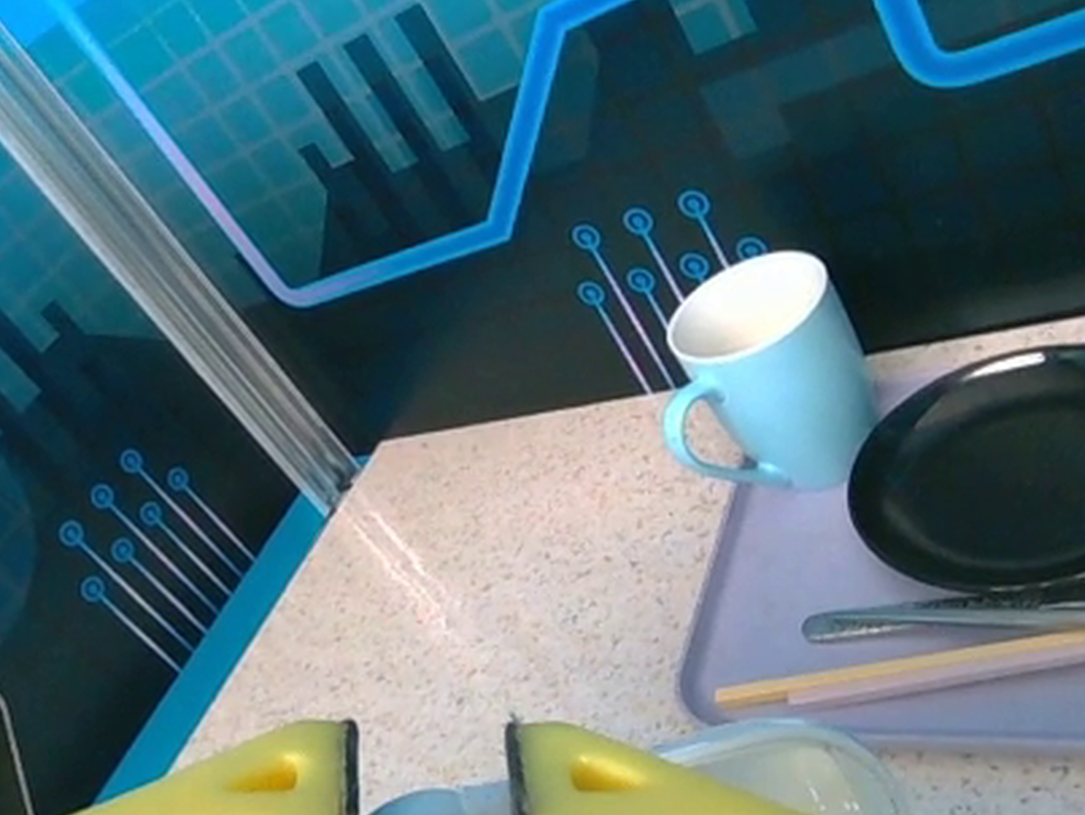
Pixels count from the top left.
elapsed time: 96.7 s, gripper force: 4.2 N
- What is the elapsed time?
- 96.7 s
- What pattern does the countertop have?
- Small speckles
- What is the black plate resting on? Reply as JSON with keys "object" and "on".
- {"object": "black plate", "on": "lilac tray"}
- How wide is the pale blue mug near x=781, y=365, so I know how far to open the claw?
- about 94 millimeters
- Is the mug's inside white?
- Yes, the inside of the mug is white.
